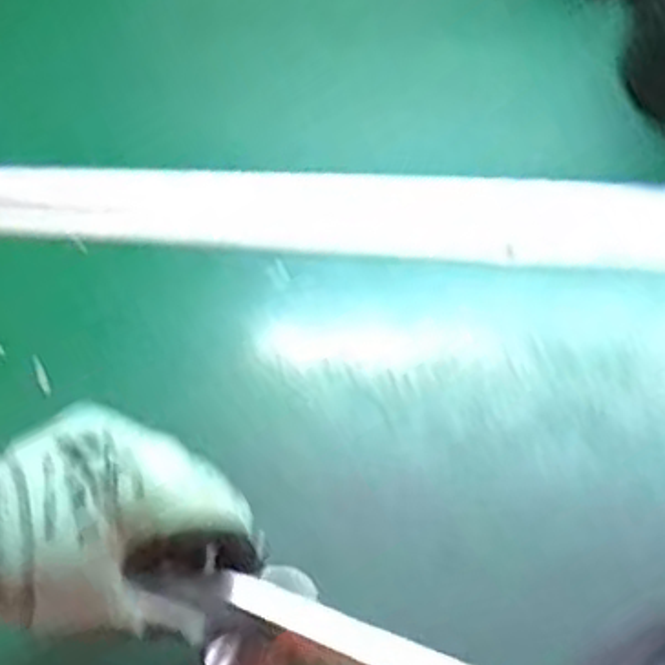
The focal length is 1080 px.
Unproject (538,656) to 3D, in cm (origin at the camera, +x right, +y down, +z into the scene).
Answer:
(9.6, 15.2, 49.1)

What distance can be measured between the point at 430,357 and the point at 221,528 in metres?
0.194

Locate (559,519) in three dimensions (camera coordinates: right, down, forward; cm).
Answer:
(11.5, 9.4, 53.3)

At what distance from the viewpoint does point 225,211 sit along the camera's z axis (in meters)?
0.639

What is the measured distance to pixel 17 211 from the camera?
65.5 centimetres

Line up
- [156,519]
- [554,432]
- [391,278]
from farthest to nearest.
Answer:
[391,278]
[554,432]
[156,519]

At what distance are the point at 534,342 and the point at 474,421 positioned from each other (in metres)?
0.057

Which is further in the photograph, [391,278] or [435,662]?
[391,278]

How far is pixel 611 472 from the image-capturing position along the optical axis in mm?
546

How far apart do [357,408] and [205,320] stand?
0.346 feet

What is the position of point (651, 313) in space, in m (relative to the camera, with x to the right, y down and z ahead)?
(0.179, -0.011, 0.597)

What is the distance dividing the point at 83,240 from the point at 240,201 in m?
0.097

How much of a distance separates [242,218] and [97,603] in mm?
277

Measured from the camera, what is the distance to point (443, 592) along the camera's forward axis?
520mm

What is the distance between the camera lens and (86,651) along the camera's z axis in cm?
52.0

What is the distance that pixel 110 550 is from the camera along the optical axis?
421 millimetres

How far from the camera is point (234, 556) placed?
46.8 centimetres

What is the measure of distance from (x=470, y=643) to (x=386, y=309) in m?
0.198

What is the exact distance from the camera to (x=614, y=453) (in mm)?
552

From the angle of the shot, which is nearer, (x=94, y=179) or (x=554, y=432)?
(x=554, y=432)

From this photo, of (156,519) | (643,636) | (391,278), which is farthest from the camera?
(391,278)

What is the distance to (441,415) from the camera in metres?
0.579
